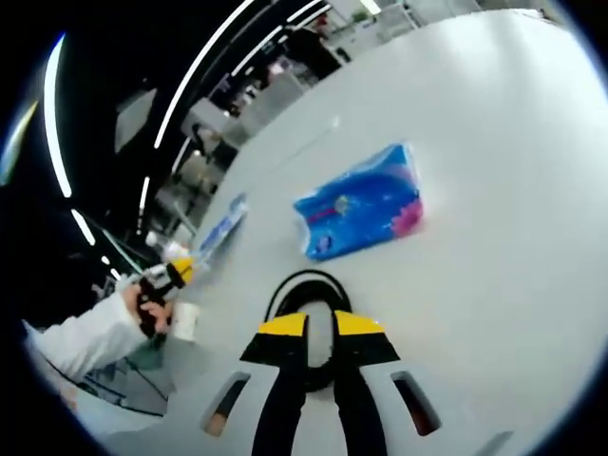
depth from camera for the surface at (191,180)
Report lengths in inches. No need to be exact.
156 inches

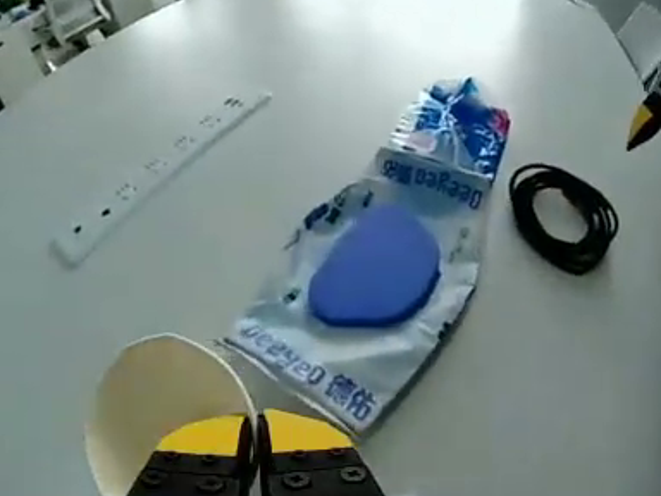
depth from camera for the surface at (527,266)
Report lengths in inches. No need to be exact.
10 inches

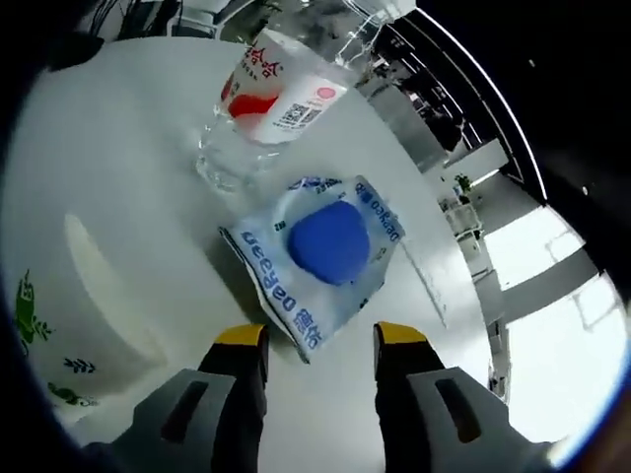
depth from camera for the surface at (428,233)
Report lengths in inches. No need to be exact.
19 inches

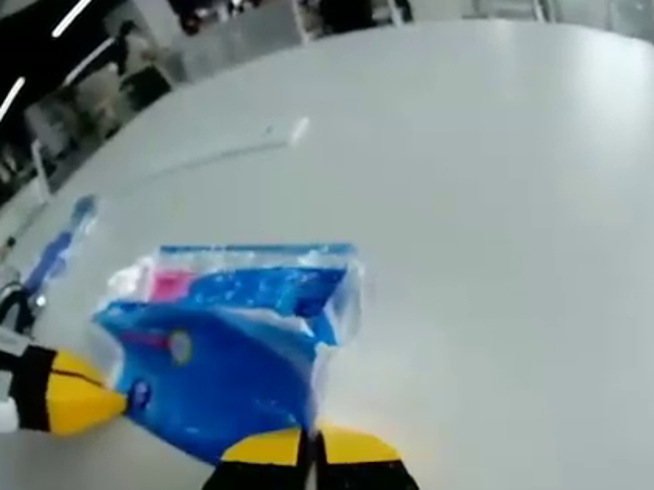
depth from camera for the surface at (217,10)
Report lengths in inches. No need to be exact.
102 inches

